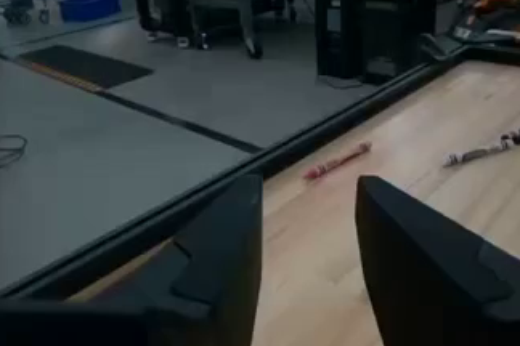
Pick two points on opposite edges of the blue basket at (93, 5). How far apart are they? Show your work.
Real size ≈ 54.2 cm
Edges: (61, 11), (120, 3)
Size in the image = √((120 − 61)² + (11 − 3)²) = 60 px
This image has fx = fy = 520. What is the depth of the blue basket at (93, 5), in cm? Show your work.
Depth = focal length × real size ÷ size in the image = 520 × 54.2 ÷ 60 = 469.7 cm
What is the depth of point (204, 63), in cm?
379.6
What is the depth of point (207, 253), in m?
0.07
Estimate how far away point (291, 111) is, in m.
2.84
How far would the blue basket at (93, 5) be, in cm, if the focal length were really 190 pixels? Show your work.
Depth = focal length × real size ÷ size in the image = 190 × 54.2 ÷ 60 = 171.6 cm
